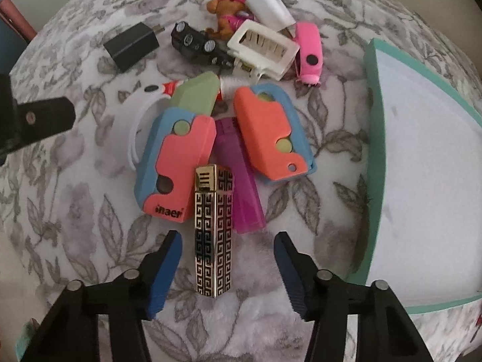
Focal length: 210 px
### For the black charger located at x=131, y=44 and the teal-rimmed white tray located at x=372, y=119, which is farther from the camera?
The black charger

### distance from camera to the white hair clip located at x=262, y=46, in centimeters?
Approximately 14.2cm

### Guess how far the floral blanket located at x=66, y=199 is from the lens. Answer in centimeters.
Approximately 15.5cm

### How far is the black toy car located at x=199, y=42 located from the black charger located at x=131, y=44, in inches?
Approximately 3.1in

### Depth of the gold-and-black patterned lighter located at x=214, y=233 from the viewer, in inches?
Approximately 4.3in

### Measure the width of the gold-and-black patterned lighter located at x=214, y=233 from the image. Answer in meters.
Approximately 0.023m

